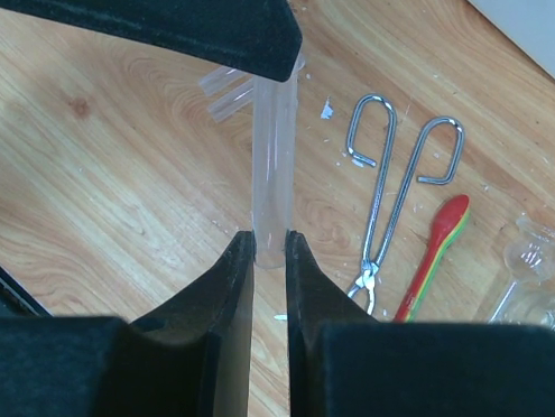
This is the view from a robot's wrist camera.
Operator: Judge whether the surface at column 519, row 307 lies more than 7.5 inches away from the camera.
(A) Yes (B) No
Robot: (A)
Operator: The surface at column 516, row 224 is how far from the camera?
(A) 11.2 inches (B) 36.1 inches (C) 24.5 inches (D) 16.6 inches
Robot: (A)
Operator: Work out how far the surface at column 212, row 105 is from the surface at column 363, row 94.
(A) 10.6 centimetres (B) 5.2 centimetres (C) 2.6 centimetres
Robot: (A)
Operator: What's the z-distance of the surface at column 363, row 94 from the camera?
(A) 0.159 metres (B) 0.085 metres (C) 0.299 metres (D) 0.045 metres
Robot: (C)
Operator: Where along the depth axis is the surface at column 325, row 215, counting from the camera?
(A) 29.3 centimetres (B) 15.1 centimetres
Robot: (A)
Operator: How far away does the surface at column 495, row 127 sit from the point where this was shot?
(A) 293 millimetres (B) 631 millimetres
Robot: (A)
